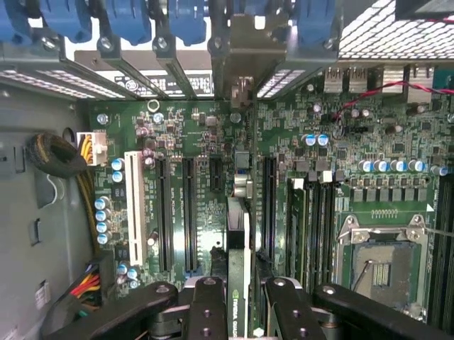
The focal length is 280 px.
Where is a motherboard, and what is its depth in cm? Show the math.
Location: (338, 193)
Opposite edges: (97, 217), (437, 194)
Apparent size = sqrt((437 - 97)**2 + (217 - 194)**2) = 341 px
Physical size ~ 27.1 cm
Distance = focal length * physical size / apparent size = 280 * 27.1 / 341 = 22.3 cm
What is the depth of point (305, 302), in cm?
9.1
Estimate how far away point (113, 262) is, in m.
0.218
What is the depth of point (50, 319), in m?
0.163
